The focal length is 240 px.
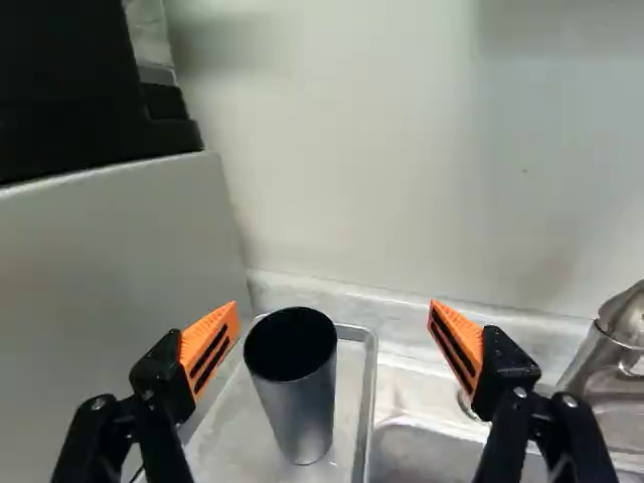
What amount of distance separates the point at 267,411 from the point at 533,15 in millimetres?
473

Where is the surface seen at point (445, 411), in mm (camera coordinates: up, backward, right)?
(-222, -331, 157)

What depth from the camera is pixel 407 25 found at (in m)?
0.26

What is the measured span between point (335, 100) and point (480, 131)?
0.18 metres

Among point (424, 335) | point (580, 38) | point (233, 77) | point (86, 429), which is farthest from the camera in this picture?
point (424, 335)

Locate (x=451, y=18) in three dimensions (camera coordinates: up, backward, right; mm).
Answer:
(245, -248, 126)

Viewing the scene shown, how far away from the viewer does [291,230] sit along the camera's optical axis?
42.1 centimetres

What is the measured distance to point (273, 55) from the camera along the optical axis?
1.012ft

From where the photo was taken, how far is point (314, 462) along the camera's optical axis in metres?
0.28

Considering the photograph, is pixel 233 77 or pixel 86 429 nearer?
pixel 86 429

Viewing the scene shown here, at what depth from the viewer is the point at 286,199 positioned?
0.40 metres

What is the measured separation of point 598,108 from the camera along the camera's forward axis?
0.25 metres

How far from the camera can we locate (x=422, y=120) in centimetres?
29.7

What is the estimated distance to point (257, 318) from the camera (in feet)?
1.47

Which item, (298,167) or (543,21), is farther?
(298,167)

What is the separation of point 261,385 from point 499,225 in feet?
1.14

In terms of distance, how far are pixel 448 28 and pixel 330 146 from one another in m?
0.18

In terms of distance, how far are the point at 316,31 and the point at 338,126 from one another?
0.348 feet

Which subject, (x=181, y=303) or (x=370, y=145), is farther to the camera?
(x=370, y=145)

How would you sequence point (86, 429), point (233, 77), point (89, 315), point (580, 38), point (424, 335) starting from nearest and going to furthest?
point (86, 429) < point (89, 315) < point (580, 38) < point (233, 77) < point (424, 335)

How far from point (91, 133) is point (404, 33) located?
32.0 cm

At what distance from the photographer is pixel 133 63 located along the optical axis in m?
0.22

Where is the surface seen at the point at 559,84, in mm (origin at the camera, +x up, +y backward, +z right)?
(177, -247, 243)
